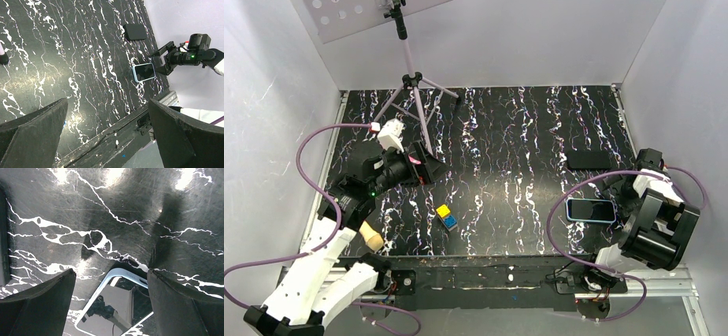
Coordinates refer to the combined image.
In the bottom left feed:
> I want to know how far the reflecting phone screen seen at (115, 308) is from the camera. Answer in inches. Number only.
7.1
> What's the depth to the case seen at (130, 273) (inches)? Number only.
5.8
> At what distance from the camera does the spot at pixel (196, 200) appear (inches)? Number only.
4.2
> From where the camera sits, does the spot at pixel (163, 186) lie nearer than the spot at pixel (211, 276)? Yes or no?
Yes
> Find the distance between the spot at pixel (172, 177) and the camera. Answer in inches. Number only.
4.0
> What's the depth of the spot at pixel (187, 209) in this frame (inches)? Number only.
4.4
